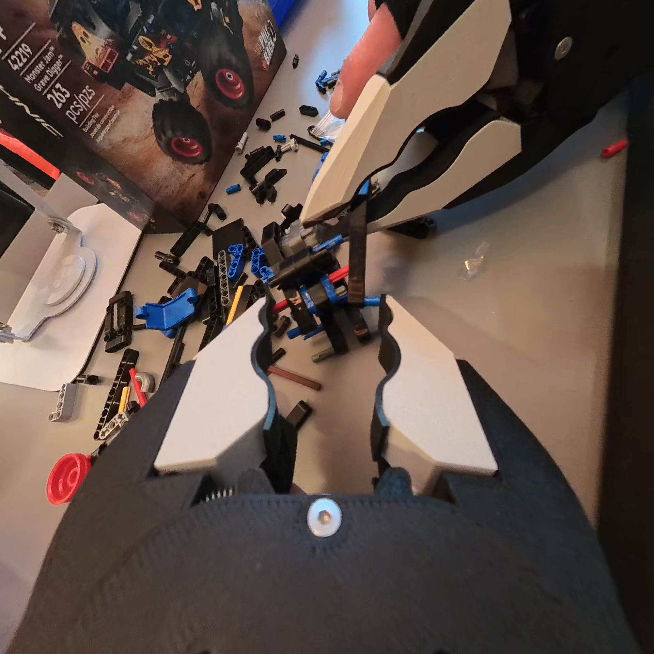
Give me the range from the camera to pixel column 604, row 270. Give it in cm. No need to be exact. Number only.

14

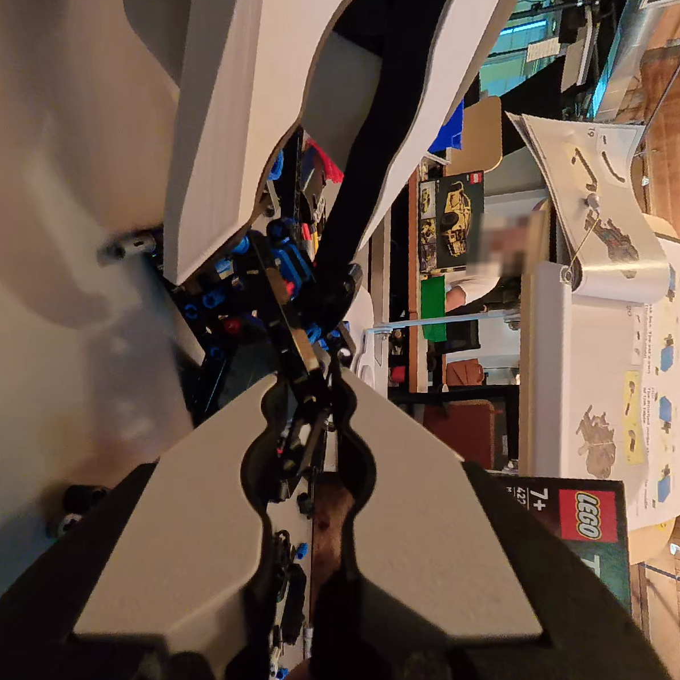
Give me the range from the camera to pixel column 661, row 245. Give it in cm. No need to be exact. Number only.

46

